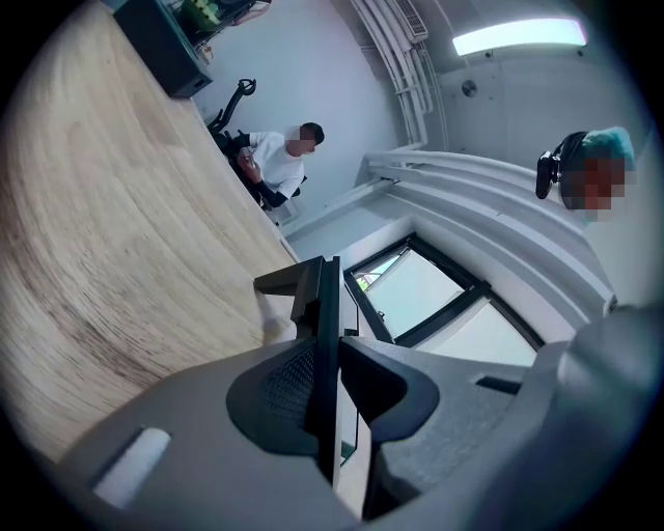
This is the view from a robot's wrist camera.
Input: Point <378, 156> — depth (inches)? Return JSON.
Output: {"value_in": 66.8}
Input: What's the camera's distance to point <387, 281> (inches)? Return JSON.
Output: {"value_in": 63.9}
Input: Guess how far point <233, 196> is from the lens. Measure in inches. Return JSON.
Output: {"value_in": 9.0}
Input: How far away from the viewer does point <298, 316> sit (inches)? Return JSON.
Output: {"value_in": 4.5}
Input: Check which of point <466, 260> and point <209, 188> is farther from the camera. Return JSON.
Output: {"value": "point <466, 260>"}
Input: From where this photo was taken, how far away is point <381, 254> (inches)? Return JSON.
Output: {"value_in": 62.1}
